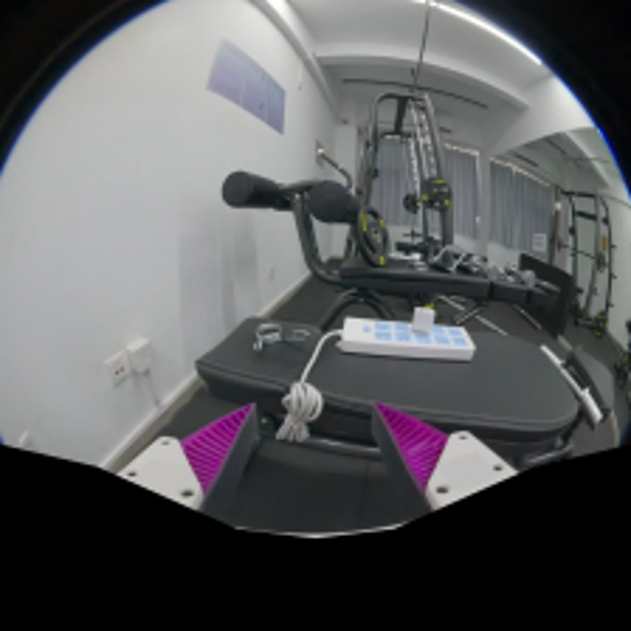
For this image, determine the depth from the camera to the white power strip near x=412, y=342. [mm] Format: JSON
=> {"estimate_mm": 482}
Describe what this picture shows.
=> A gripper with purple ridged fingers faces a black padded bench holding a white power strip with a bundled cord, in a gym with exercise machines behind it.
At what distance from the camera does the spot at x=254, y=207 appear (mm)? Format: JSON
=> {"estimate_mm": 874}
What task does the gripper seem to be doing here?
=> It seems to be getting ready to handle the things lying on the padded bench.
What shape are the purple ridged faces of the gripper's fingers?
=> Roughly triangular
